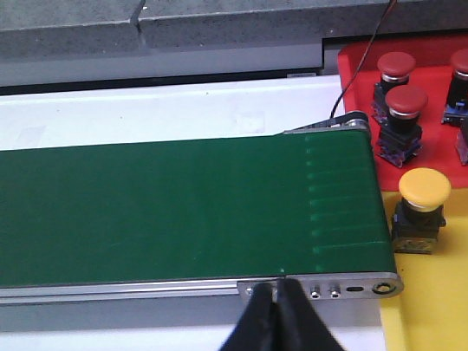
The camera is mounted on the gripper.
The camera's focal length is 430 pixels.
the yellow button seen at 425,186 aperture needed	1.4 inches
closest between the yellow button seen at 425,186 and the red button seen at 395,64	The yellow button
the red button seen at 395,64 est. width	1.5 inches
